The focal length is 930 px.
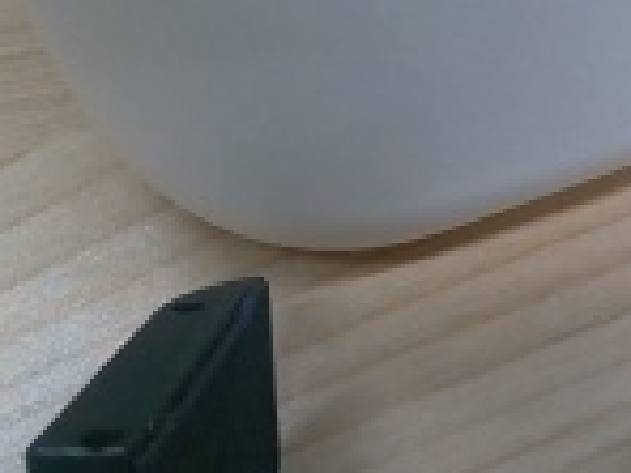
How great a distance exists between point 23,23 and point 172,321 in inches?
3.26

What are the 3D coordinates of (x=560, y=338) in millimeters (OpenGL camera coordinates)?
(30, -13, -111)

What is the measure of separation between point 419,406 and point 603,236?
3.4 centimetres

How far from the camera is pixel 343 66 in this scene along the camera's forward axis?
0.084 metres

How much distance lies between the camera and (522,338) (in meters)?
0.112

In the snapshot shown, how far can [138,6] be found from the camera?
0.083 metres

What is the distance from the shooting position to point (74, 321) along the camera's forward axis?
0.121 meters

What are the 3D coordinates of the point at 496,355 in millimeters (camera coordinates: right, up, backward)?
(22, -15, -111)

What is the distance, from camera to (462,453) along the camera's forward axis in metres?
0.105

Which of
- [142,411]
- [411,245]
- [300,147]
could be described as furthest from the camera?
[411,245]

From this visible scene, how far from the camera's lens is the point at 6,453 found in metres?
0.112

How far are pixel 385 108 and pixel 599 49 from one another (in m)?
0.023

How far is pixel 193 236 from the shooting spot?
0.126 meters

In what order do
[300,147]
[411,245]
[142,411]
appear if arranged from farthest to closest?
[411,245]
[300,147]
[142,411]

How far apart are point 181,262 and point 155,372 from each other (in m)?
0.048

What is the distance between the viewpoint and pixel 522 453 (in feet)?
0.341

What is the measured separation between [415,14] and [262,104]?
18 mm

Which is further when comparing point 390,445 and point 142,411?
point 390,445

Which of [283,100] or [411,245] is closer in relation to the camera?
[283,100]

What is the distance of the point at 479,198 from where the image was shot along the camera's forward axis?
0.353ft

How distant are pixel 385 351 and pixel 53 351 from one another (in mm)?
41

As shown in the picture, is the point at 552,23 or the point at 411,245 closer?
the point at 552,23

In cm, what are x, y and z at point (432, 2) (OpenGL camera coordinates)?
(1.0, 2.0, -8.1)
